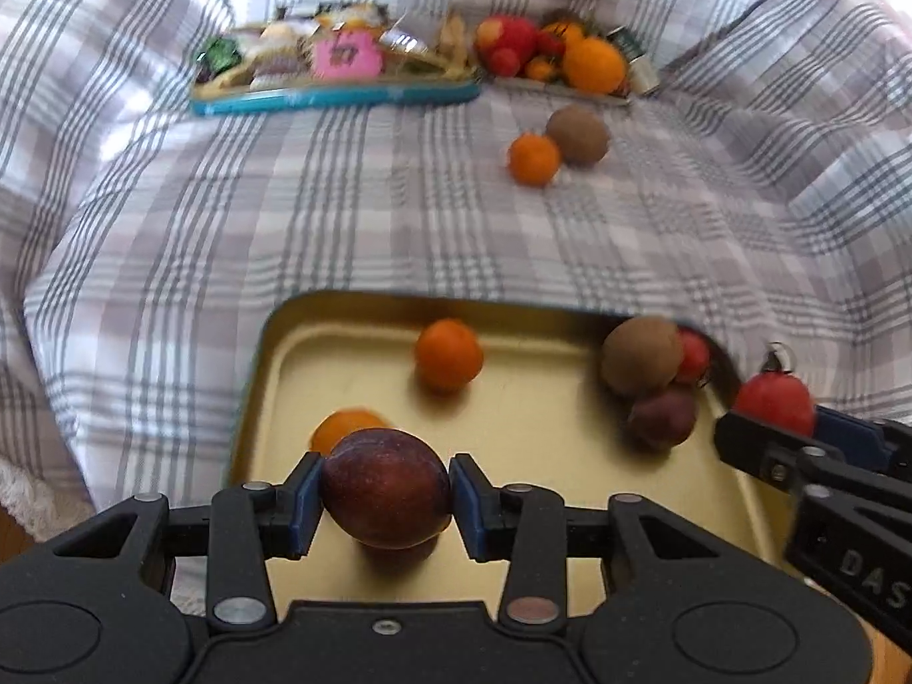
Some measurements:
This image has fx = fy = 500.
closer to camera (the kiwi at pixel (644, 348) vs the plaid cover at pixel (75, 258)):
kiwi
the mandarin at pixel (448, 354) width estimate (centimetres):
4
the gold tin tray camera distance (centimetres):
28
